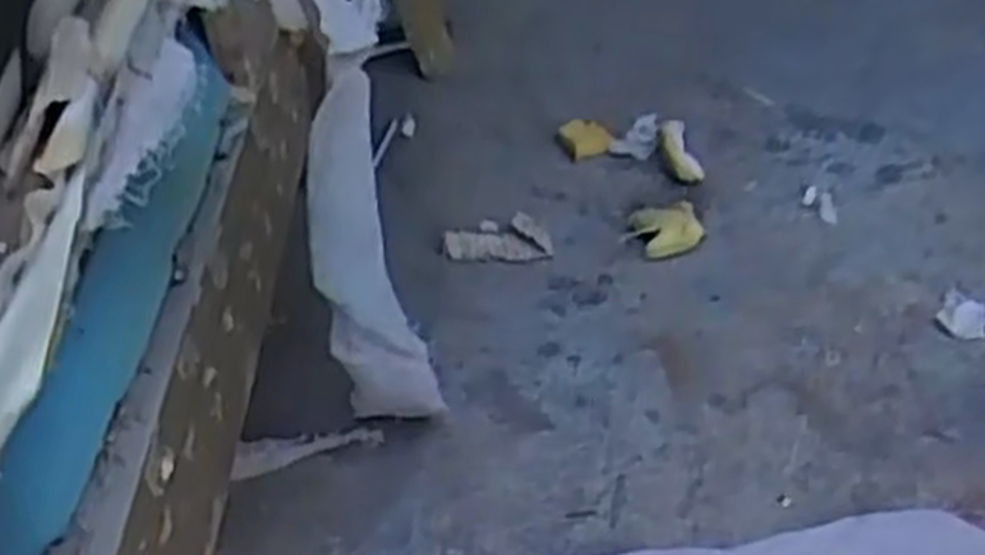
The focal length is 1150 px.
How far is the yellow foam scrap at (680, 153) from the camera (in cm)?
109.0
